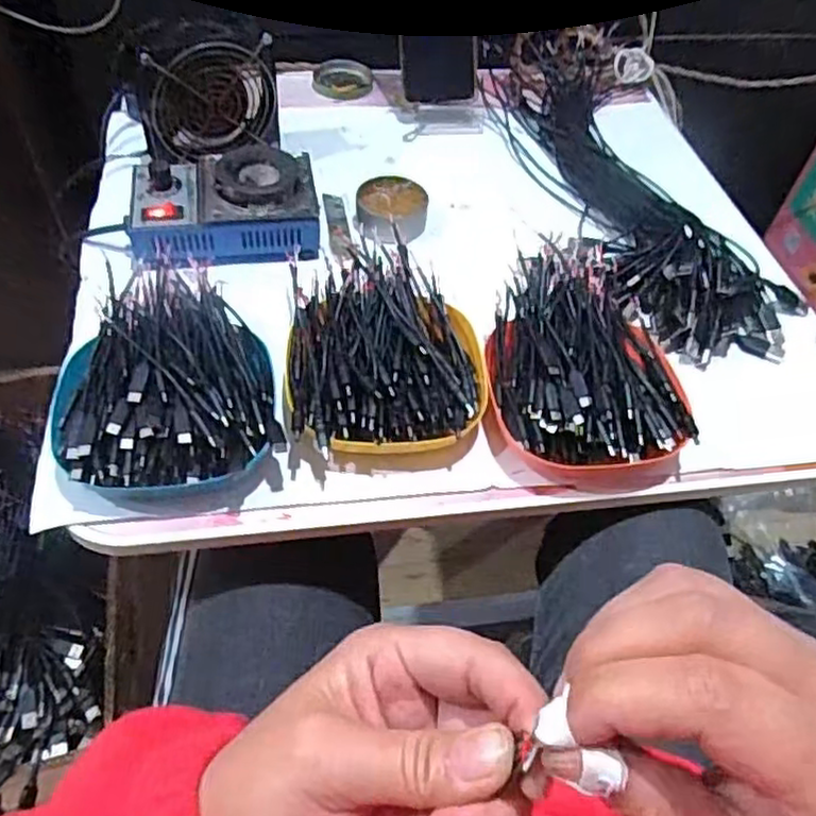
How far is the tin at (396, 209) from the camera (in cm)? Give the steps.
Opposite edges: (355, 209), (428, 209)
Real size: about 6.5 cm
Size in pixels = 428 - 355 = 73 px
Focal length: about 730 px
Depth = focal length * real size / size in pixels = 730 * 6.5 / 73 = 65.0 cm
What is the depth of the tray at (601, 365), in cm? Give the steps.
Opposite edges: (580, 241), (582, 488)
Real size: about 17.9 cm
Size in pixels = sqrt((582 - 580)^2 + (488 - 241)^2) = 247 px
Depth = focal length * real size / size in pixels = 730 * 17.9 / 247 = 52.9 cm
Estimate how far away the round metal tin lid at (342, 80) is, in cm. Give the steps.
Opposite edges: (312, 80), (373, 80)
Real size: about 6.9 cm
Size in pixels = 373 - 312 = 61 px
Depth = focal length * real size / size in pixels = 730 * 6.9 / 61 = 82.6 cm
